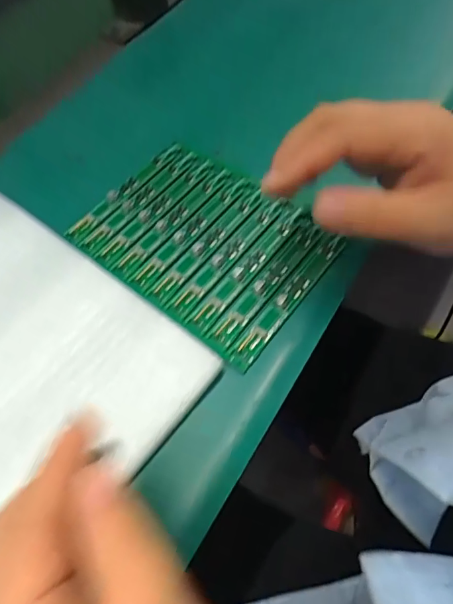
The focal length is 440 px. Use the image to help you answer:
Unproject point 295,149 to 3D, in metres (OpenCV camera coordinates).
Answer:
(0.033, -0.072, 0.209)

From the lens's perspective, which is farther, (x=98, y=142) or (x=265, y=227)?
(x=98, y=142)

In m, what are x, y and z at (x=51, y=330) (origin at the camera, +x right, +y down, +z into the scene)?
(-0.102, 0.016, 0.257)

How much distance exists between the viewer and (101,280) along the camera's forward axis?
26.9 cm

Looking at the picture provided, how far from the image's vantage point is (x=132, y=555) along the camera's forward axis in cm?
13.0

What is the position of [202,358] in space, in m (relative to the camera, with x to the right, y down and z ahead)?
(-0.013, 0.031, 0.239)

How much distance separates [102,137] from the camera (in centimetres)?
73.0

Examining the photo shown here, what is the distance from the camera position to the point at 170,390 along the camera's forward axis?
0.237 metres

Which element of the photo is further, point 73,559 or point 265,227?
point 265,227

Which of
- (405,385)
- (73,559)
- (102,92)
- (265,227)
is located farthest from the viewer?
(102,92)

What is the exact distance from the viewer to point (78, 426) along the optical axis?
15.6cm

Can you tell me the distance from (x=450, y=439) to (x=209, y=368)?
0.542ft

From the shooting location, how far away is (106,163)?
30.14 inches

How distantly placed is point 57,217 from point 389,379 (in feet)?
2.082

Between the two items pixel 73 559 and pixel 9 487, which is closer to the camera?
pixel 73 559

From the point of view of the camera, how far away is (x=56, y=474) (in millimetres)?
140

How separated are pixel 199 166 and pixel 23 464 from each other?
0.227 meters

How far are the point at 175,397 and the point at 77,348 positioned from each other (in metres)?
0.066

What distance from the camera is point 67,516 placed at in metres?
0.131

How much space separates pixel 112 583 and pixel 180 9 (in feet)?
1.871

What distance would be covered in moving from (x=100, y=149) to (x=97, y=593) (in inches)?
28.77

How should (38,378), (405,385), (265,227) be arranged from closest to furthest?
(38,378) → (265,227) → (405,385)

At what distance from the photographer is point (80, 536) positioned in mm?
128
